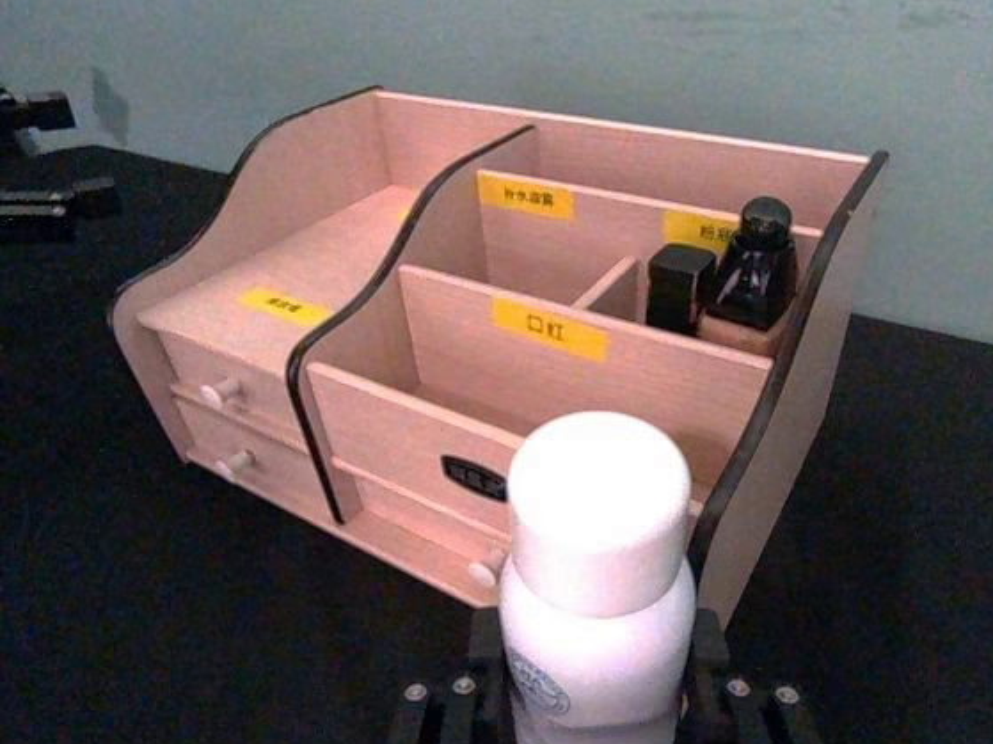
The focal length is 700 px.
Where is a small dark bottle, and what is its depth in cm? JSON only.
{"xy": [748, 292], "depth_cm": 23.6}
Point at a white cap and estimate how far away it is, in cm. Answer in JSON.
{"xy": [597, 482], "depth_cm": 12.6}
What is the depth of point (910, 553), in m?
0.297
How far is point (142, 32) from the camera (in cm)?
64.2
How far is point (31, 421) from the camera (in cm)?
38.9
